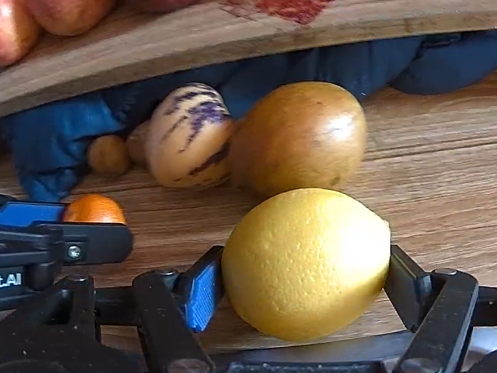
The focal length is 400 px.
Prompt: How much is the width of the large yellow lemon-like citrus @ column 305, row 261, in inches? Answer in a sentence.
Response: The real width of the large yellow lemon-like citrus @ column 305, row 261 is roughly 1.9 in.

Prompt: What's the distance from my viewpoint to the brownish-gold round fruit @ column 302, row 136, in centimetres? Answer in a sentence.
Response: The depth of the brownish-gold round fruit @ column 302, row 136 is 16.7 cm.

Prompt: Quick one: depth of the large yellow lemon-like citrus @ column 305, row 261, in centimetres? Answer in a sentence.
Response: The distance between the lens and the large yellow lemon-like citrus @ column 305, row 261 is 11.2 cm.

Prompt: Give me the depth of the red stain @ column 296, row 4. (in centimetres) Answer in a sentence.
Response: The camera sees the red stain @ column 296, row 4 at a depth of 18.9 cm.

